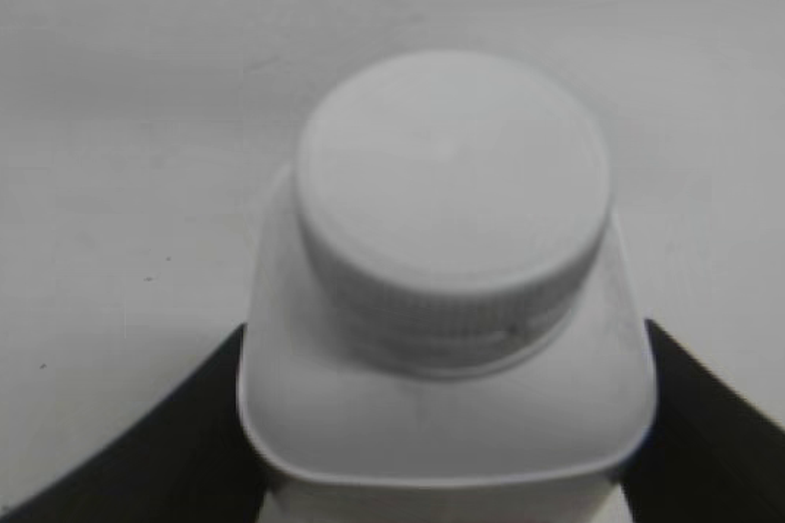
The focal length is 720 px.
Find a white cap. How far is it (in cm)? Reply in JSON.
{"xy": [451, 172], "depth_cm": 8.2}
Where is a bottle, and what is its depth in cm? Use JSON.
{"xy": [448, 374], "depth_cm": 8.4}
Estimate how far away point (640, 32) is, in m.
0.257
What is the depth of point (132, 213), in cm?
20.4
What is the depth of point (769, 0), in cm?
26.9
